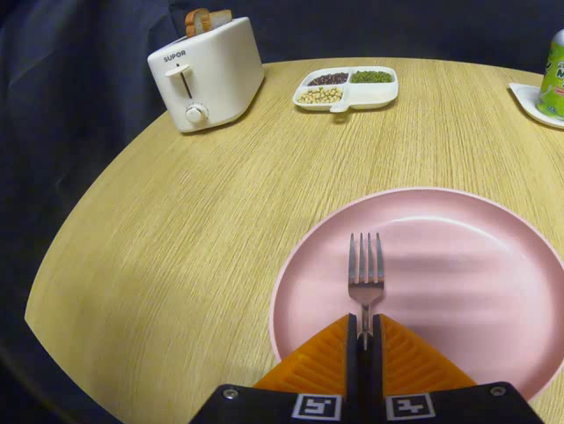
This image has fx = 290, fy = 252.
camera-to-spot at pixel (547, 214) distance (cm) = 17.9
the spot at pixel (381, 370) z-depth (cm) = 8.8
the spot at pixel (420, 383) z-depth (cm) = 7.5
camera-to-spot at pixel (230, 79) distance (cm) = 36.4
depth of the spot at pixel (473, 152) (cm) = 25.8
camera depth of the spot at pixel (341, 390) (cm) = 8.0
depth at the spot at pixel (282, 227) (cm) = 25.3
